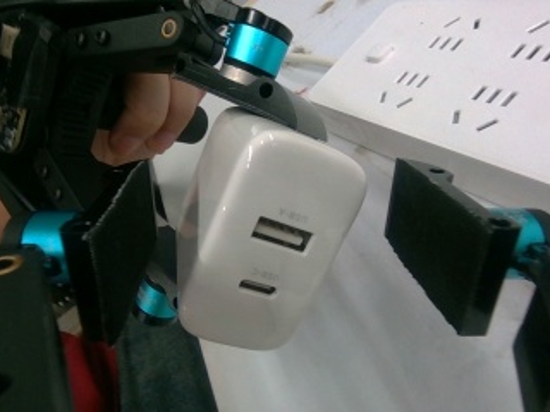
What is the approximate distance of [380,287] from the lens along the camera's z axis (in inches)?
6.91

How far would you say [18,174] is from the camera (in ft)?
0.429

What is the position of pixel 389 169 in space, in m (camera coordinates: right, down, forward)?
(0.062, -0.020, 0.210)

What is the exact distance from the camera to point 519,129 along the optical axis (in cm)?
15.1

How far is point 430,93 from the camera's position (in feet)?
0.606

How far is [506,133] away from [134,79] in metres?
0.153

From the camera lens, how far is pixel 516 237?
0.255 feet

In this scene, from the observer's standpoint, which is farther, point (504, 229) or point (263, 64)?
point (263, 64)

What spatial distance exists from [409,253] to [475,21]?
0.493 ft

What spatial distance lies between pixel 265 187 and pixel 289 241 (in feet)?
0.051

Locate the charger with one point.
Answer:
[265, 232]

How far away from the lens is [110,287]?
0.075 metres

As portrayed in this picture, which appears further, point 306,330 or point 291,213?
point 306,330

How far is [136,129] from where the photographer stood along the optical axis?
0.165 metres

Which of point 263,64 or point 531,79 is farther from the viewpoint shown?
point 531,79

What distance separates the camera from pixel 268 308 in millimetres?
100

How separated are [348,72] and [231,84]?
14.4 cm

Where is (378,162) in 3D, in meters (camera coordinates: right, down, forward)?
(0.058, -0.025, 0.216)
